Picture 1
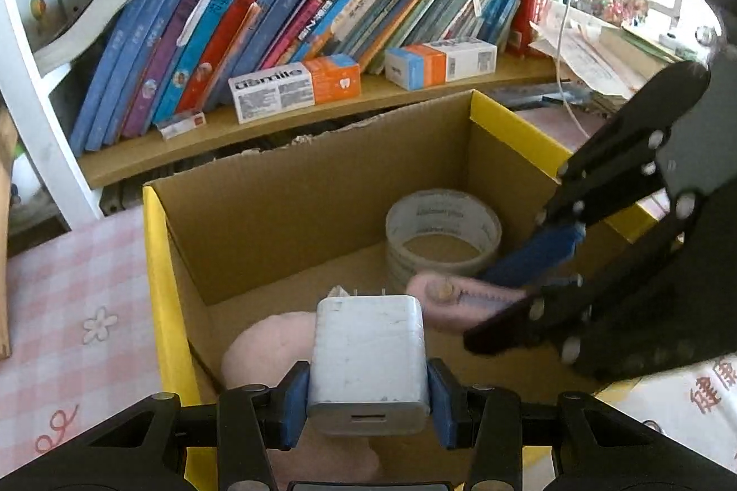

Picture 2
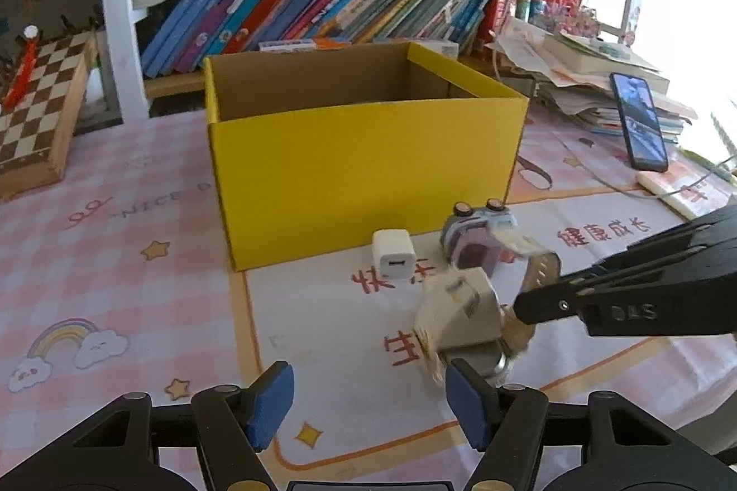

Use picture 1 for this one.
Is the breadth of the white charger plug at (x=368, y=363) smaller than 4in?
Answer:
Yep.
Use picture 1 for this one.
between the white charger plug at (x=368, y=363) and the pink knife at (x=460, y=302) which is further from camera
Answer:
The pink knife.
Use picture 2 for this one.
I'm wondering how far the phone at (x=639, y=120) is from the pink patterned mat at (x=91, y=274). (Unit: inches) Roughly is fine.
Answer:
28in.
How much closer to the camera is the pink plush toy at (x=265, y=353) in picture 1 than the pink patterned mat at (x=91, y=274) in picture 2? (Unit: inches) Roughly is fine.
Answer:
4in.
